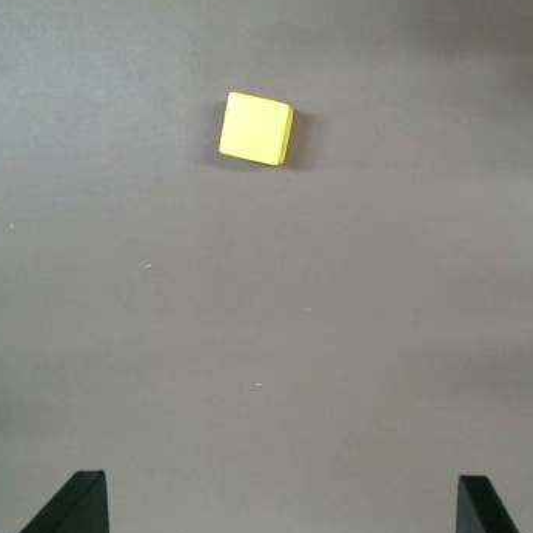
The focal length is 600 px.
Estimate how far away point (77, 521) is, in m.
0.132
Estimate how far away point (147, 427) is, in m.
0.590
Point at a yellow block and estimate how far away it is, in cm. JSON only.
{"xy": [256, 130], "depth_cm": 48.1}
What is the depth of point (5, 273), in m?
0.559
